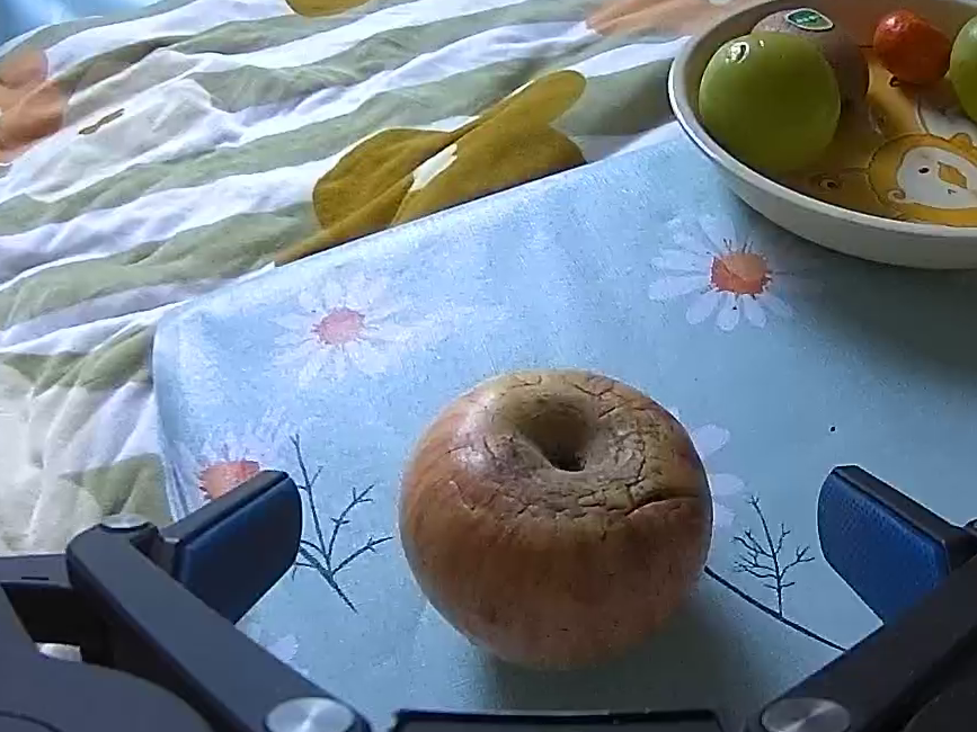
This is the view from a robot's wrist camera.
The wrinkled apple at [556, 517] is approximately 7 centimetres in width.
From the viewpoint of this photo, the wrinkled apple at [556, 517] is 16 centimetres away.
